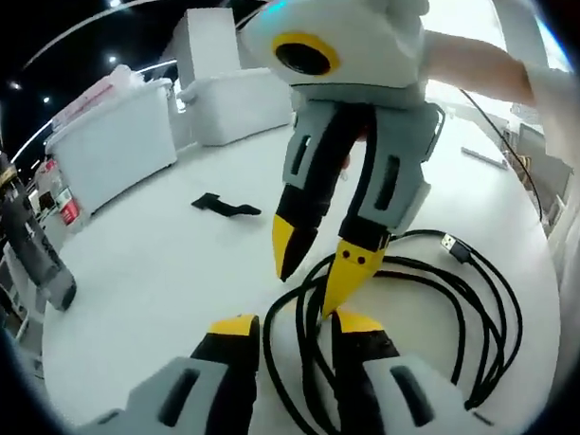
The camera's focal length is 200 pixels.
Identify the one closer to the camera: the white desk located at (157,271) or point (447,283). The closer one is point (447,283).
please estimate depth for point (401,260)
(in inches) I'd estimate 5.7 in.
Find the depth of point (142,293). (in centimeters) Its depth is about 15.2 cm.
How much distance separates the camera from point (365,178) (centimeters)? 9.3 cm, roughly.
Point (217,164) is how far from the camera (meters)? The camera is 0.443 m from point (217,164).
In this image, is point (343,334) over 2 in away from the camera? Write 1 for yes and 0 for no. 1
